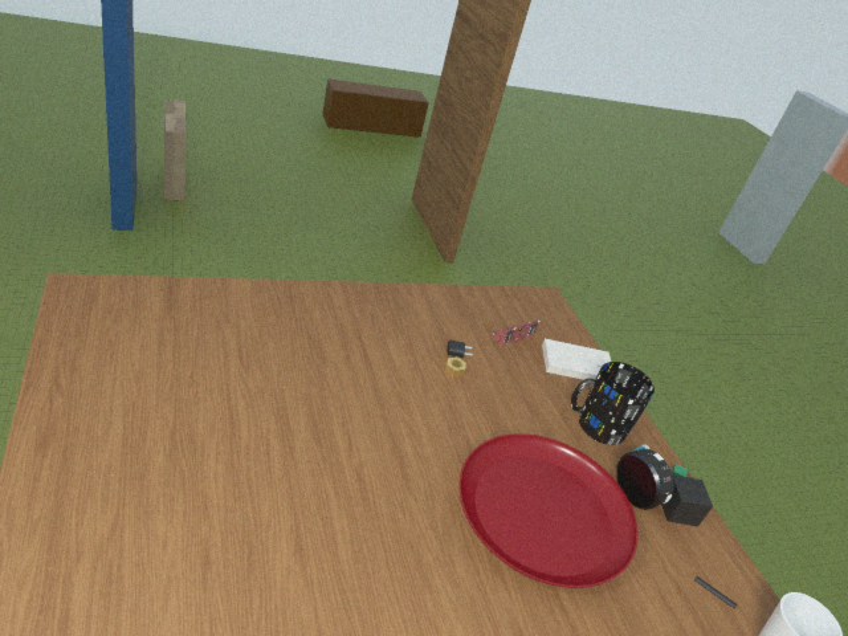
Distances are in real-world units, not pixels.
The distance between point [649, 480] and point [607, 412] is 5.3 inches.
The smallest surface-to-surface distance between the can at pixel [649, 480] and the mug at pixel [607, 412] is 2.3 inches.
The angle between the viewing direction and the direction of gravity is 55°.
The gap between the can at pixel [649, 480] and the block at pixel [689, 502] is 0.4 inches.
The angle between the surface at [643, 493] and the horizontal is 90°.
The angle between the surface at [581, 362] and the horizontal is 2°.
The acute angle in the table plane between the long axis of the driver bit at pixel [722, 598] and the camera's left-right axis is 38°.
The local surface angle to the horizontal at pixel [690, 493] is 0°.
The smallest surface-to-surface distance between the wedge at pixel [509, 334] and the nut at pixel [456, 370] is 4.7 inches.
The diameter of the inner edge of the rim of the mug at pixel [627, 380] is 3.4 inches.
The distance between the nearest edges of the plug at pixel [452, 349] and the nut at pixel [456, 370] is 0.7 inches.
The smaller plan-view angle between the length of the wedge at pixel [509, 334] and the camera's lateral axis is 36°.
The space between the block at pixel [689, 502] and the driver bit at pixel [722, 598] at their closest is 3.5 inches.
